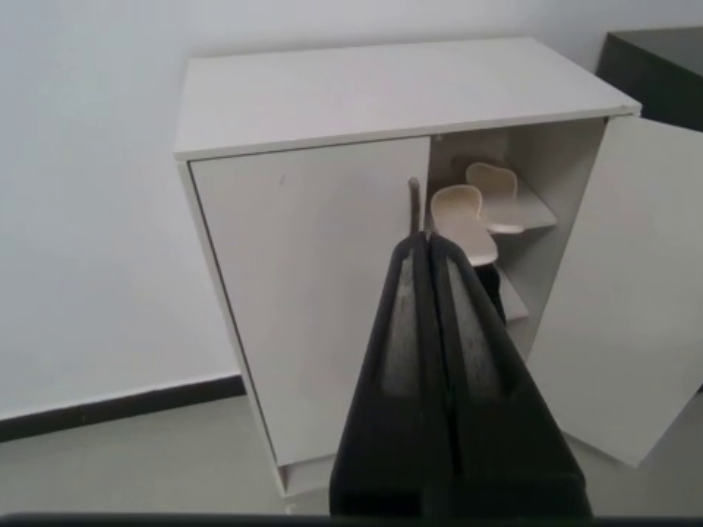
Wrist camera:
The camera depth at point (224,394) is 112.4 cm.
Going straight from point (605,271) to point (183,60) covers 65.0 cm.
The estimated distance from point (355,236) to point (224,394) is 72.0 cm.
Looking through the camera, point (605,271) is about 65.8 cm away.
